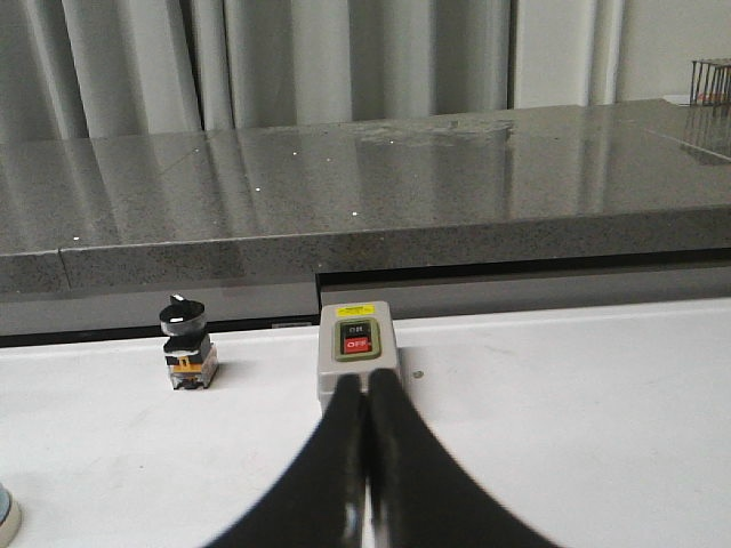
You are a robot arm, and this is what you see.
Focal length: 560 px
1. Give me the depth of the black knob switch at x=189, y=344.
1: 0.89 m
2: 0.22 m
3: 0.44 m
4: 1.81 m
3
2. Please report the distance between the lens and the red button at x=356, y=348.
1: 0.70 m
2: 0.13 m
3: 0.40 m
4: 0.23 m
3
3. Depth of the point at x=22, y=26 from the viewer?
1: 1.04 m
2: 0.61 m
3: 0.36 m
1
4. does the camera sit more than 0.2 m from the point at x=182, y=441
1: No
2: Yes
2
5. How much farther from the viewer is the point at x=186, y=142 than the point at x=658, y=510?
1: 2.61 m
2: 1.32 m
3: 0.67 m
3
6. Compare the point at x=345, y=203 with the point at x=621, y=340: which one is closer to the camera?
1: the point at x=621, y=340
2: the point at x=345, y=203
1
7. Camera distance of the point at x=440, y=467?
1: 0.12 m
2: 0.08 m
2
